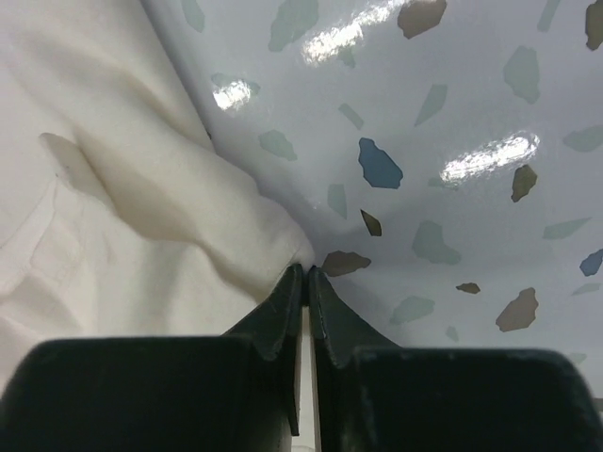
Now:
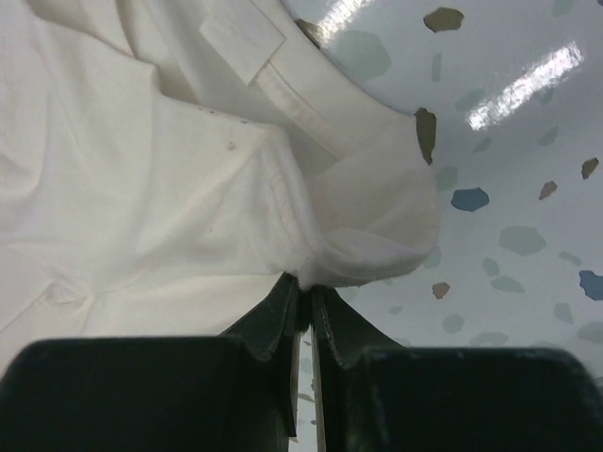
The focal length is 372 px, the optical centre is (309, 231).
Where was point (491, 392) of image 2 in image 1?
on the gripper
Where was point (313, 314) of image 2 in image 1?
on the gripper
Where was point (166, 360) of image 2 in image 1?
on the gripper
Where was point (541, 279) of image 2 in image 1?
out of view
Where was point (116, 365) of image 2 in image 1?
on the gripper
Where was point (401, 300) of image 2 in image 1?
out of view
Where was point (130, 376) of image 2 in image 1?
on the gripper
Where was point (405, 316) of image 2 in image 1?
out of view
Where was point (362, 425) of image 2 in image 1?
on the gripper
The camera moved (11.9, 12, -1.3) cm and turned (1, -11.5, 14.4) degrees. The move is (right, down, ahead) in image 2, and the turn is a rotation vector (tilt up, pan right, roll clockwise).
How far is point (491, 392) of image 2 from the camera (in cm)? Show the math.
In image 1: it moves with the camera, so can't triangulate
Depth ~ 3.1 cm
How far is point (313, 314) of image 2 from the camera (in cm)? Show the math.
In image 1: it moves with the camera, so can't triangulate
Depth ~ 9.4 cm
